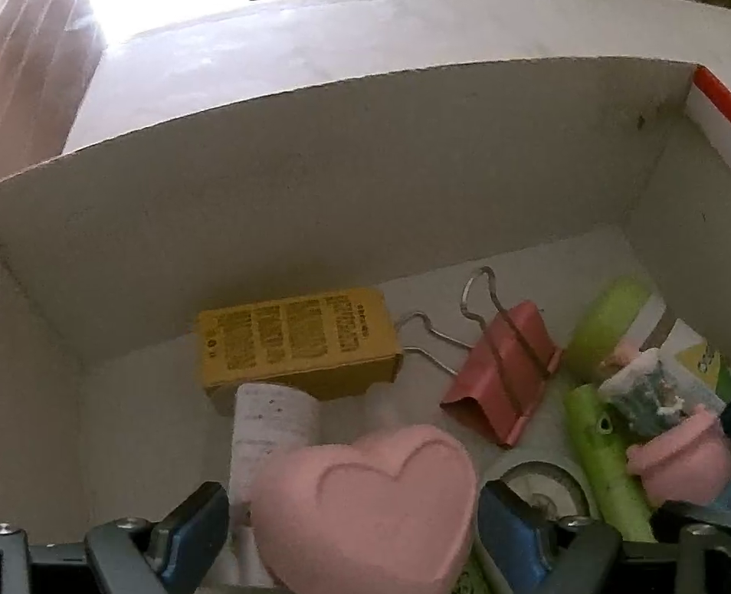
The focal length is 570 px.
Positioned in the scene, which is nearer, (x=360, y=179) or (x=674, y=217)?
(x=360, y=179)

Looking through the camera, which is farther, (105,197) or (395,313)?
(395,313)

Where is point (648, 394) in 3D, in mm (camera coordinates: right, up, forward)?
(99, -32, 182)

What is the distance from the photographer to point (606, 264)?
0.254 metres

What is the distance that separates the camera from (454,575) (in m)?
0.147

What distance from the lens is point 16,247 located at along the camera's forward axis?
0.165 m

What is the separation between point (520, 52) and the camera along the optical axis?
361 millimetres

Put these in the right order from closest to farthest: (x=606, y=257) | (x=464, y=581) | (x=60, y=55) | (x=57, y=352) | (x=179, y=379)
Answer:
(x=464, y=581) < (x=57, y=352) < (x=179, y=379) < (x=606, y=257) < (x=60, y=55)

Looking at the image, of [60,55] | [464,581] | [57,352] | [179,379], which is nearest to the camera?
[464,581]

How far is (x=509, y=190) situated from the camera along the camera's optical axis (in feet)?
0.733

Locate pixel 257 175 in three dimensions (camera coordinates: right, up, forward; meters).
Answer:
(-0.035, 0.040, 0.183)

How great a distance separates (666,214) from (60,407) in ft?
0.854

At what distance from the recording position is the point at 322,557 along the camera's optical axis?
0.457 feet

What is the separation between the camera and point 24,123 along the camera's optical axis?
1.488 m

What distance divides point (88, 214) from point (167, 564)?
0.388 feet

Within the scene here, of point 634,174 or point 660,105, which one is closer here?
point 660,105

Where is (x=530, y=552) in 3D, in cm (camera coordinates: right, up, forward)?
(3.3, -5.0, 10.4)

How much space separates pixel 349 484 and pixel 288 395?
0.043 metres

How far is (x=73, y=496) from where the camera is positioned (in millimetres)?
174

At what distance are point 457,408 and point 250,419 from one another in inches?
3.18

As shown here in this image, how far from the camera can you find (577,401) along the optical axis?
0.200m

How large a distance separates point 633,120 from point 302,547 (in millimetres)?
197

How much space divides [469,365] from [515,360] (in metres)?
0.018
